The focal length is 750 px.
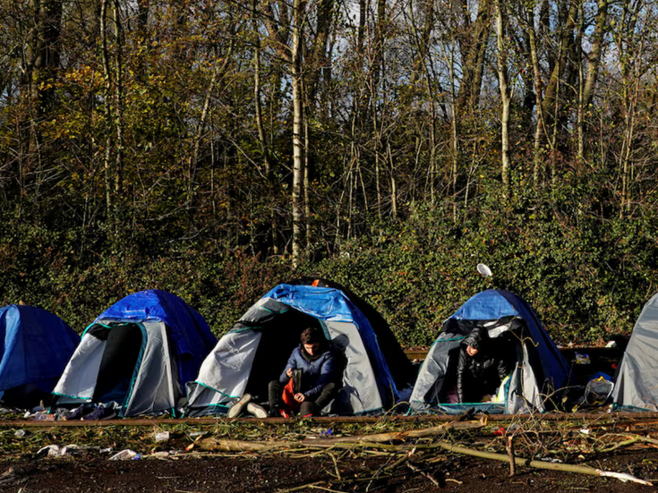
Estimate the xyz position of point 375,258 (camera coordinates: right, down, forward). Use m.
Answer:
(0.92, 0.23, 14.91)

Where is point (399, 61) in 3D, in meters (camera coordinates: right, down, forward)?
(1.75, -4.59, 18.56)

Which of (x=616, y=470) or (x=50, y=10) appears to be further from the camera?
(x=50, y=10)

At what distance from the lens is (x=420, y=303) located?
14047 mm

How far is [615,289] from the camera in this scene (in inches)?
537

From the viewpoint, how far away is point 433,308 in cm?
1388

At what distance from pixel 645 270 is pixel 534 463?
29.7ft

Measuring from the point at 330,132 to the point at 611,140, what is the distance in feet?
19.3

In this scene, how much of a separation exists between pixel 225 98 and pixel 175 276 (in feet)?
18.1

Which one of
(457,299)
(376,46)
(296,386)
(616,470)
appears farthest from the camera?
(376,46)

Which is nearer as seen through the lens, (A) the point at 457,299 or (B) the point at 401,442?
(B) the point at 401,442

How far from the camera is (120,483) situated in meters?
5.64

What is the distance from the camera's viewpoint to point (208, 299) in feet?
48.9

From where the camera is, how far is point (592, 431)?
6.67 m

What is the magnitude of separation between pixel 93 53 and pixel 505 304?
43.2 feet

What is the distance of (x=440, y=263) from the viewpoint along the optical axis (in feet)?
46.2

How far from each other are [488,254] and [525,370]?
6147 mm

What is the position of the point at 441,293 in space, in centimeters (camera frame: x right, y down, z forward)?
(209, 86, 1393)

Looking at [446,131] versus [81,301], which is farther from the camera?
[446,131]

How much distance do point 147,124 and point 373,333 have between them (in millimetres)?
11603

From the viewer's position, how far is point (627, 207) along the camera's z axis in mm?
14332

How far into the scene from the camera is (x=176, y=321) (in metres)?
8.75

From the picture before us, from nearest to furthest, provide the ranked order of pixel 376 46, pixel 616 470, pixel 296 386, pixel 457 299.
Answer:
pixel 616 470 → pixel 296 386 → pixel 457 299 → pixel 376 46
